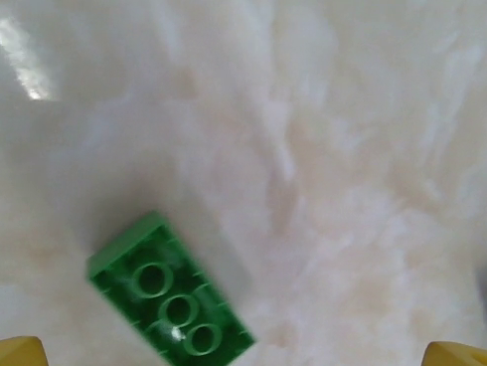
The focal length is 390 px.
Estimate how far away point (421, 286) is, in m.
0.211
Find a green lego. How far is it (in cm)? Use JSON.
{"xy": [144, 272], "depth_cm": 14.1}
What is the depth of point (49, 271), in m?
0.144
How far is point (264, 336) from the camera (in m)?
0.183
